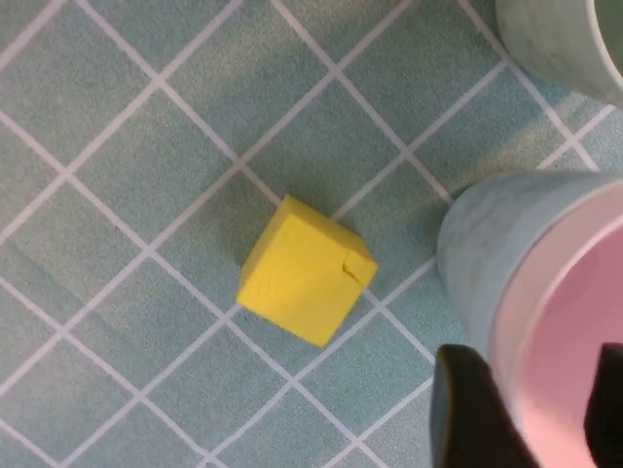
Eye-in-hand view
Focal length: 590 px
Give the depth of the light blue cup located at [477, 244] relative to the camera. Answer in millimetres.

172 millimetres

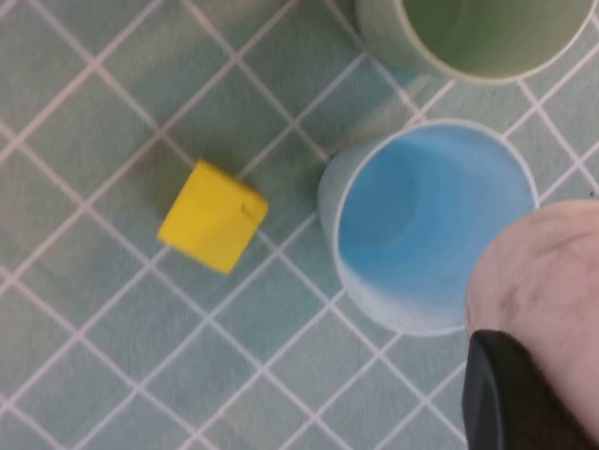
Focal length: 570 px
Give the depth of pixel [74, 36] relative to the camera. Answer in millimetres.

252 millimetres

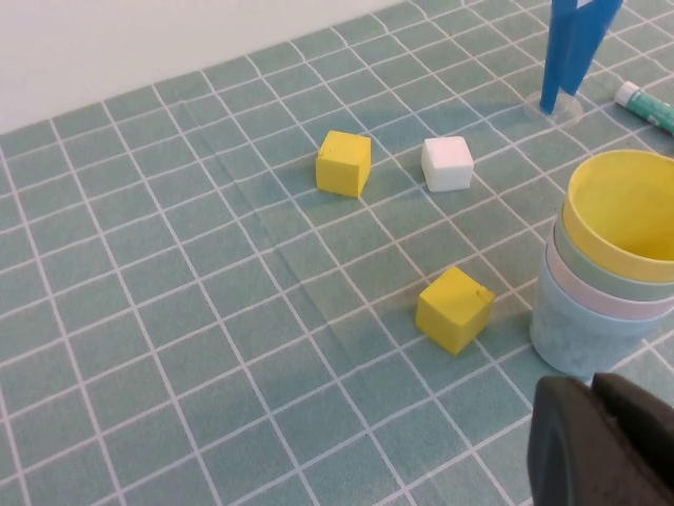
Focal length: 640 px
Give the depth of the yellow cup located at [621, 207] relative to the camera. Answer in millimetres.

372 millimetres

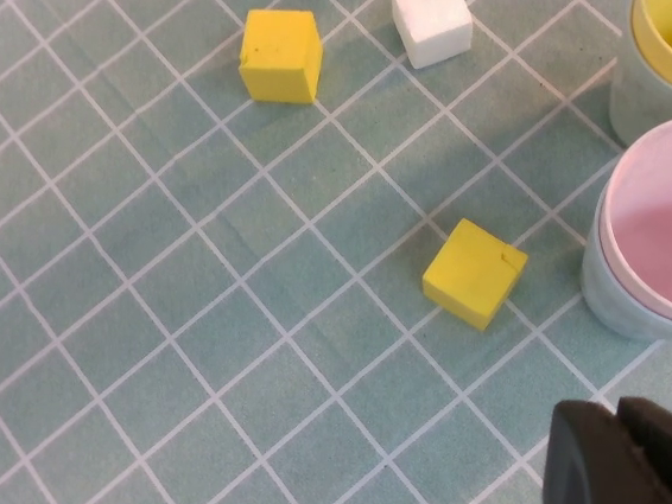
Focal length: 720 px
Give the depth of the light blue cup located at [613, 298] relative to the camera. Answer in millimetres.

281 millimetres

